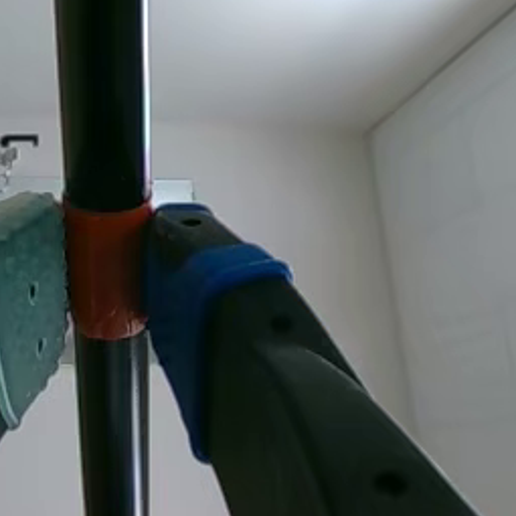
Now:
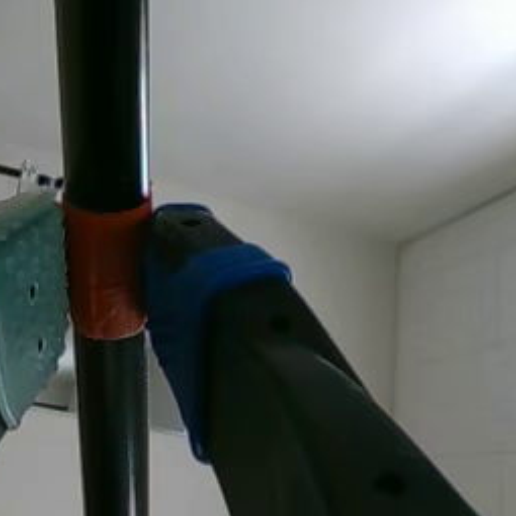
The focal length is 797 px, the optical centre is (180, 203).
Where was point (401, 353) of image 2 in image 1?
[389, 234]
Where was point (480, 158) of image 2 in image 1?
[423, 25]
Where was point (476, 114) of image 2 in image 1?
out of view
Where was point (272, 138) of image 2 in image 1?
[213, 51]
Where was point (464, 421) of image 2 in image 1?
[460, 286]
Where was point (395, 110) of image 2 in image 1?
out of view
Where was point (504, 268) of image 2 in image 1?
[469, 129]
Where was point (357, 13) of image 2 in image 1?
out of view
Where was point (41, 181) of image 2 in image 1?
out of view
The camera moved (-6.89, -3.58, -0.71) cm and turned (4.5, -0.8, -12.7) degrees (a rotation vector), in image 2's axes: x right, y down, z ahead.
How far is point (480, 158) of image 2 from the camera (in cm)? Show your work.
Match in image 1: (423, 25)
Lens distortion: small
With the camera's turn undone = (423, 25) rotated by (-4.5, 0.8, 12.7) degrees = (458, 147)
Shift in x = 458 - 480 = -22 px
Pixels from centre = 458 - 180 = 278 px
Depth = (focal length * move right - pixels from centre * move ahead) / shift = (797 * (-6.89) - 278 * (-0.71)) / (-22) = (-5491.33 - (-197.38)) / (-22) = -5293.95 / (-22) = 240.6 cm
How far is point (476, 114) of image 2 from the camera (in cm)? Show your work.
Match in image 1: out of view, so can't triangulate
Estimated depth ~ 216.0 cm
